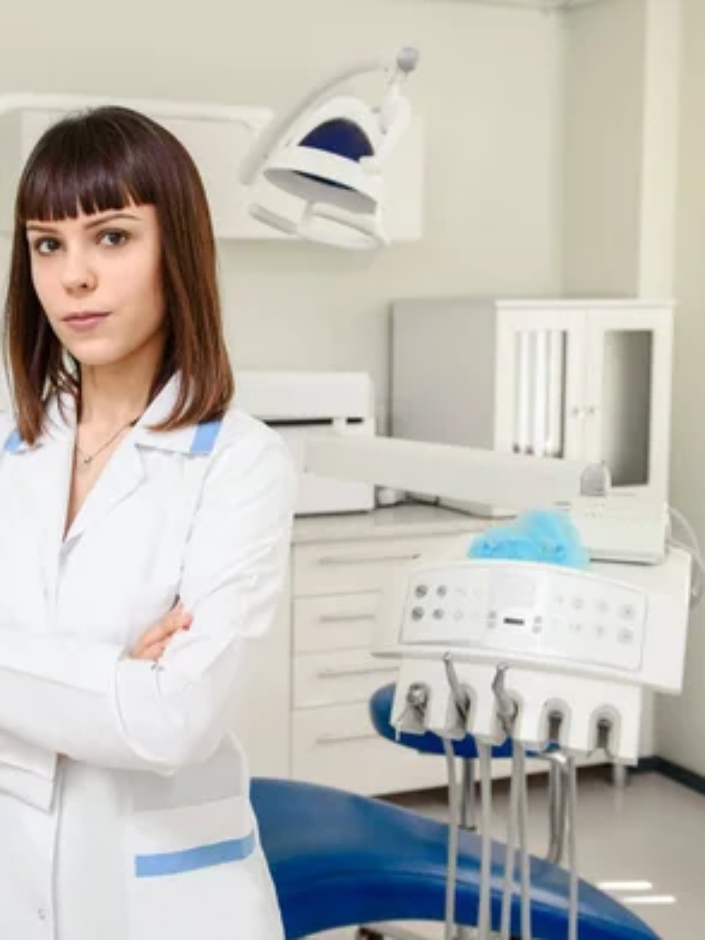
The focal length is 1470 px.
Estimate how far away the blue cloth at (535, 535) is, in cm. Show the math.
Edges: (469, 545), (589, 557)
Physical span ≈ 14.8 cm
Apparent span = √((589 − 469)² + (557 − 545)²) = 121 px
Depth = focal length × physical span / apparent span = 1470 × 14.8 / 121 = 179.8 cm
